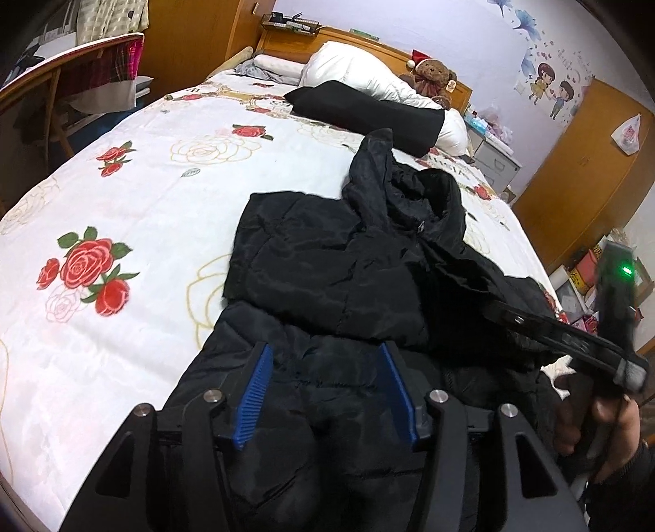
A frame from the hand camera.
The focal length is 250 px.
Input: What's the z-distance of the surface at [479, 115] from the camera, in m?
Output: ~1.238 metres
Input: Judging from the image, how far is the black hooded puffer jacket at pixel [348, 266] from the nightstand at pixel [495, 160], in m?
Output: ~1.565 metres
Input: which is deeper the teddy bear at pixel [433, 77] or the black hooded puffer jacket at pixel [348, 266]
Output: the teddy bear
